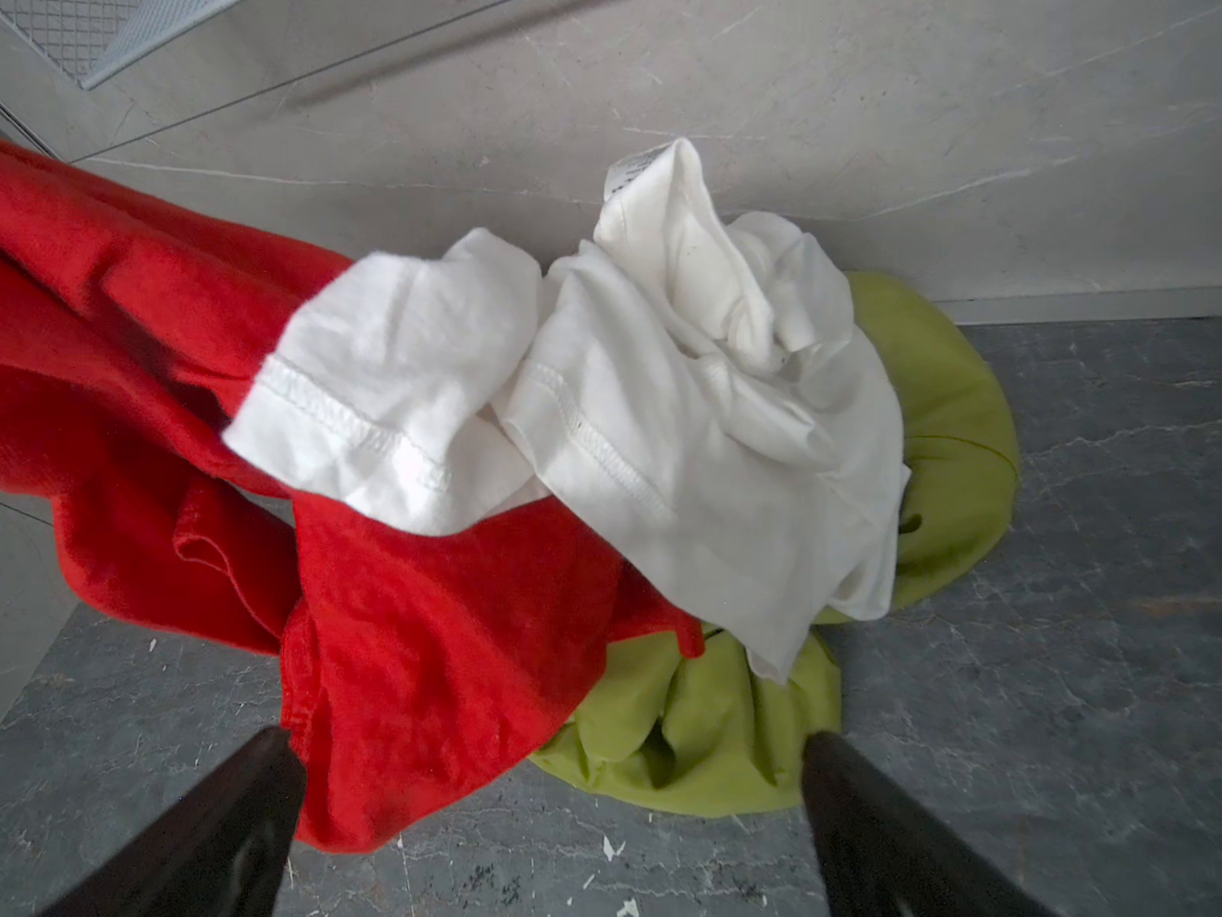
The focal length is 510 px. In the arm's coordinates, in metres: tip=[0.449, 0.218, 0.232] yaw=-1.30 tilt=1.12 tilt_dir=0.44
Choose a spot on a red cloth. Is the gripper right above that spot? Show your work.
Red cloth: pixel (69, 316)
Going straight down, the gripper lands at: (678, 808)
Offset right in the picture ≈ -0.095 m
Offset up in the picture ≈ 0.083 m
Picture right, in the arm's axes = (cos(yaw), sin(yaw)) = (cos(-1.30), sin(-1.30)) = (0.267, -0.964)
Picture up, in the arm's axes = (-sin(yaw), cos(yaw)) = (0.964, 0.267)
Move = offset right · picture right + offset up · picture up = -0.095 · (0.267, -0.964) + 0.083 · (0.964, 0.267) = (0.055, 0.114) m
Goal = tip + move = (0.449, 0.218) + (0.055, 0.114) = (0.504, 0.332) m
Distance to move = √(0.055² + 0.114²) = 0.127 m
Lined up (within 0.02 m)? 0.127 ≥ 0.02, so no
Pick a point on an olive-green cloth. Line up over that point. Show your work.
Olive-green cloth: pixel (685, 737)
Going straight down, the gripper lands at: (678, 808)
Offset right in the picture ≈ 0.007 m
Offset up in the picture ≈ 0.027 m
Picture right, in the arm's axes = (cos(yaw), sin(yaw)) = (cos(-1.30), sin(-1.30)) = (0.267, -0.964)
Picture up, in the arm's axes = (-sin(yaw), cos(yaw)) = (0.964, 0.267)
Move = offset right · picture right + offset up · picture up = 0.007 · (0.267, -0.964) + 0.027 · (0.964, 0.267) = (0.028, 0.000) m
Goal = tip + move = (0.449, 0.218) + (0.028, 0.000) = (0.477, 0.218) m
Distance to move = √(0.028² + 0.000²) = 0.028 m
Lined up to begin with (within 0.02 m)? 0.028 ≥ 0.02, so no
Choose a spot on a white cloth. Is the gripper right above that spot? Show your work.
White cloth: pixel (665, 460)
Going straight down, the gripper lands at: (678, 808)
Offset right in the picture ≈ 0.028 m (measured parallel to the ground, though from here the point appears left of the landing spot)
Offset up in the picture ≈ 0.069 m
Picture right, in the arm's axes = (cos(yaw), sin(yaw)) = (cos(-1.30), sin(-1.30)) = (0.267, -0.964)
Picture up, in the arm's axes = (-sin(yaw), cos(yaw)) = (0.964, 0.267)
Move = offset right · picture right + offset up · picture up = 0.028 · (0.267, -0.964) + 0.069 · (0.964, 0.267) = (0.074, -0.009) m
Goal = tip + move = (0.449, 0.218) + (0.074, -0.009) = (0.523, 0.209) m
Distance to move = √(0.074² + (-0.009)²) = 0.075 m
Lined up (within 0.02 m)? 0.075 ≥ 0.02, so no
